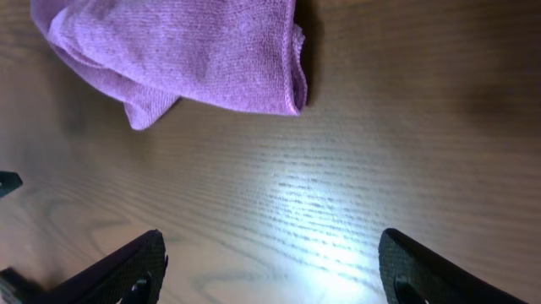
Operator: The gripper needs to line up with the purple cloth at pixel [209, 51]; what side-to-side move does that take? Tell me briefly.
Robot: Probably 0.036 m left.
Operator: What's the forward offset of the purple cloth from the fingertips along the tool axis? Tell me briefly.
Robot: About 0.101 m, forward only.
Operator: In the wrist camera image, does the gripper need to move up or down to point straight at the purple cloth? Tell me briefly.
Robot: That's a move up.
